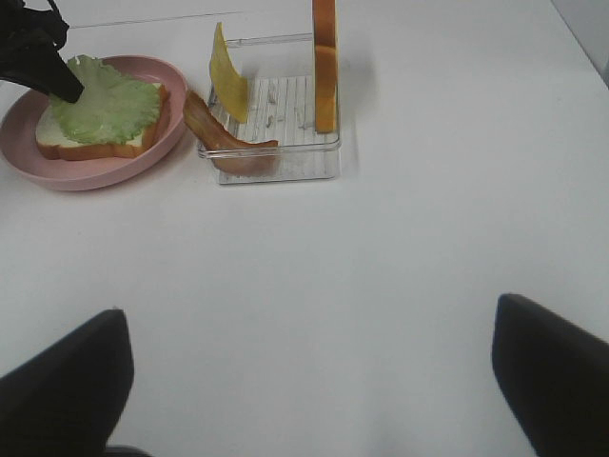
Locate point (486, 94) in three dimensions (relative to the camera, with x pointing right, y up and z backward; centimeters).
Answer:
(19.7, 12.6, -51.9)

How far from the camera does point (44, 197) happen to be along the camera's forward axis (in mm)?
487

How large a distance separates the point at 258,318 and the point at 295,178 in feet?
0.488

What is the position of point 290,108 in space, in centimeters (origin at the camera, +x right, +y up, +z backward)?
(-1.6, 11.6, -53.8)

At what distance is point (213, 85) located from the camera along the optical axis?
0.490 m

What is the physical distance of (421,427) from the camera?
0.316 metres

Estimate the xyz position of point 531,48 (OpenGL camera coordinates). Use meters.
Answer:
(0.265, 0.190, -0.561)

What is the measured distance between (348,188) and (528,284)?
0.174 metres

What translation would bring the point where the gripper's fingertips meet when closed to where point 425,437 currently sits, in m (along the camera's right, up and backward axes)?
(0.079, -0.116, -0.191)

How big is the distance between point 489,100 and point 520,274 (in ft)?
0.713

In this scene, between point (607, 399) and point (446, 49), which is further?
point (446, 49)

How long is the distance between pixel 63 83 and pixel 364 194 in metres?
0.306

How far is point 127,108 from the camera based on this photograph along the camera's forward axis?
0.519 meters

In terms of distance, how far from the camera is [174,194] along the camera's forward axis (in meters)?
0.473

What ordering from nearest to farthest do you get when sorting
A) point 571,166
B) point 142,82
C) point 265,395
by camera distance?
1. point 265,395
2. point 571,166
3. point 142,82

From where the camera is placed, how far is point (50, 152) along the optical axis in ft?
1.660

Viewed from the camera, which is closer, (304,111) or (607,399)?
(607,399)

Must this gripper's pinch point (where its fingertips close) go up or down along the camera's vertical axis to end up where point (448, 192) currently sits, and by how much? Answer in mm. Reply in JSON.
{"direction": "up", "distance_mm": 48}

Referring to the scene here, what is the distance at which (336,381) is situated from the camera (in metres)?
0.340

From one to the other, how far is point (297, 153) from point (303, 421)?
226 mm

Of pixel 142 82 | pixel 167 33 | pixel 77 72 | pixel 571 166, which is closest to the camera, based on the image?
pixel 571 166

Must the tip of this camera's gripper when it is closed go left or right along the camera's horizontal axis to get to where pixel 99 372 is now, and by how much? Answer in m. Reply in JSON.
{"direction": "left", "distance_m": 0.044}

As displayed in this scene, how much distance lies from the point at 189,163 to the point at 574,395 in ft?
1.482

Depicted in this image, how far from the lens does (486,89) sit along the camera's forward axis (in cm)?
52.4

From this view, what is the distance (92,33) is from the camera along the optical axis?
2.258 ft

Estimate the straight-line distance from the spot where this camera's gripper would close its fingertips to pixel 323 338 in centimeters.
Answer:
25.0

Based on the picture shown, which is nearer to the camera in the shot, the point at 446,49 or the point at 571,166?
the point at 571,166
